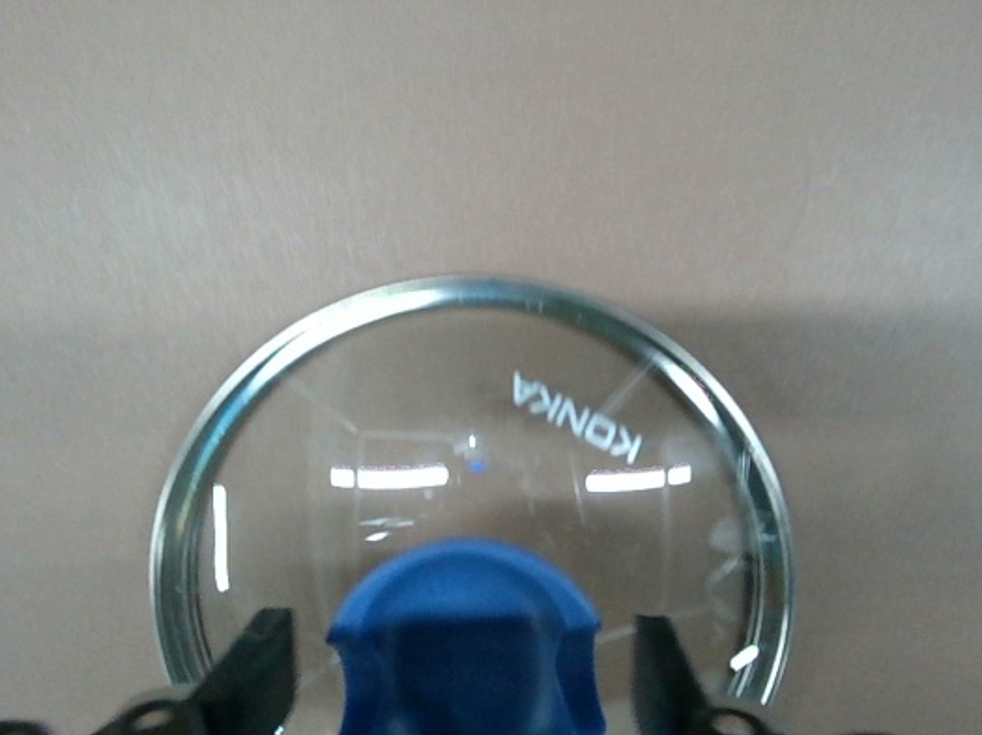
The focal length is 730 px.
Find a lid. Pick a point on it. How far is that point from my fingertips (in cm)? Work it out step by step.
Where the fingertips would meet: pixel (463, 669), depth: about 16.4 cm
Lid: pixel (517, 416), depth: about 19.4 cm
Ahead = object depth - fingertip depth = 19.4 - 16.4 = 3.0 cm
Right of the fingertips: about 1.3 cm
Down from the fingertips: about -5.7 cm
Distance = sqrt(ahead^2 + right^2 + down^2) = sqrt(3.0^2 + 1.3^2 + (-5.7)^2) = 6.6 cm
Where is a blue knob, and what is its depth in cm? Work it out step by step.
Position in the image: (462, 640)
Edges: (347, 686), (594, 672)
Apparent span = sqrt((594 - 347)^2 + (686 - 672)^2) = 247 px
True span: about 4.9 cm
Distance from the camera = focal length * true span / apparent span = 730 * 4.9 / 247 = 14.5 cm
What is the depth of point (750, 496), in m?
0.197
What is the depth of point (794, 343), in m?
0.194
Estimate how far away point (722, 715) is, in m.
0.113
